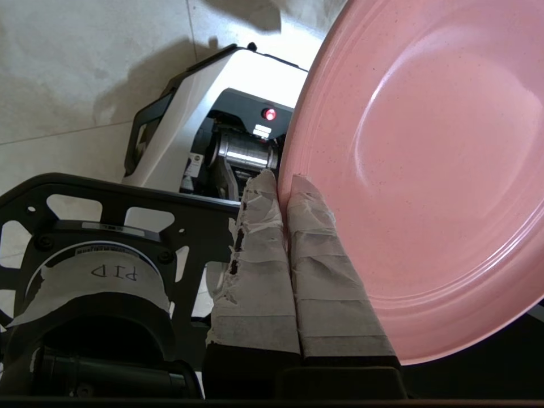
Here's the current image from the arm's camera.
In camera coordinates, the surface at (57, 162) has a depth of 978 mm.
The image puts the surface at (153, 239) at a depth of 234 mm.
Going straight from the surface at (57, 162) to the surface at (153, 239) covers 913 mm.
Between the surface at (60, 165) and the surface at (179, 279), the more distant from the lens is the surface at (60, 165).
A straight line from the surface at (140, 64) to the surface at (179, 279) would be 831 mm long.
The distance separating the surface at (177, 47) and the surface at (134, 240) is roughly 857 mm.
